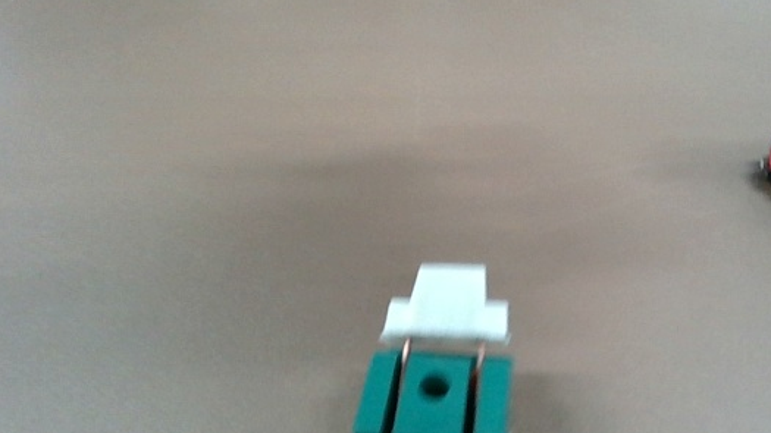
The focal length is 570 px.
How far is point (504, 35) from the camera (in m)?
0.425
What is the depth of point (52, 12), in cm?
48.5
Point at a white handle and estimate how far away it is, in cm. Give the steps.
Location: (450, 310)
Edges: (389, 303), (507, 303)
Size in pixels = 507 - 389 = 118 px
Actual size ≈ 3.8 cm
Distance from the camera = focal length · actual size / size in pixels = 570 · 3.8 / 118 = 18.4 cm
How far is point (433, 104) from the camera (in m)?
0.360
